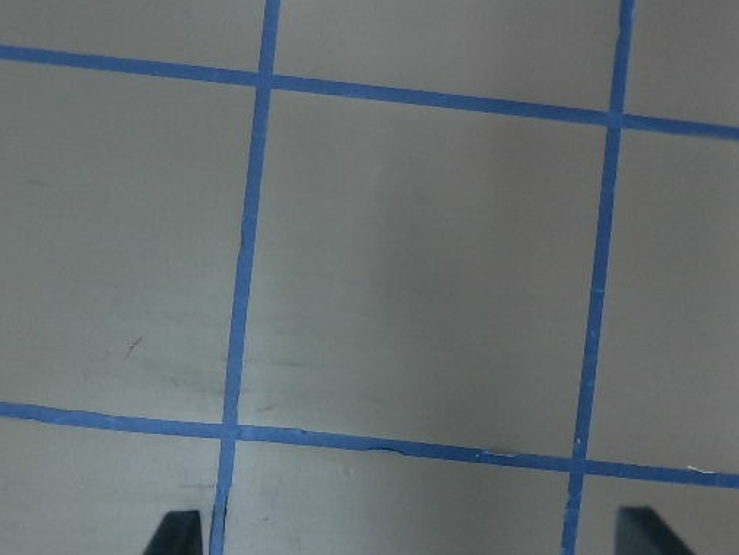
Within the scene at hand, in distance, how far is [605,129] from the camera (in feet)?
1.537

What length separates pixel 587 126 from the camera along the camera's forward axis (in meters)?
0.468

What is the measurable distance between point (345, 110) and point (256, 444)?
0.237 meters

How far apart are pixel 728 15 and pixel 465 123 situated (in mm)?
197

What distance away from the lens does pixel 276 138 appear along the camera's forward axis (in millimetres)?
460

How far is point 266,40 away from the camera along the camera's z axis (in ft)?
1.504

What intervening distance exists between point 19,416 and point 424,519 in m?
0.286

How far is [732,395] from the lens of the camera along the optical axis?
475 mm

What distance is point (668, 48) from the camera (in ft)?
1.539

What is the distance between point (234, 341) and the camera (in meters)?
0.461

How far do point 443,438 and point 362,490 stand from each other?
0.215 ft

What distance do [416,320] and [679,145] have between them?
21.8cm

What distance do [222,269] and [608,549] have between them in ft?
1.084

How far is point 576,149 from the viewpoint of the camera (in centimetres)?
46.8

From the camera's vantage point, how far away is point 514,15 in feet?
1.524

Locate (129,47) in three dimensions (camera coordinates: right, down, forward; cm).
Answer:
(-16.3, -15.6, 45.5)

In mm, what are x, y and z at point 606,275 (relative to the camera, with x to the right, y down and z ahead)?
(164, -2, 470)

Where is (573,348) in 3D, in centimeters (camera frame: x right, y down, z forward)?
(14.1, 4.9, 47.0)
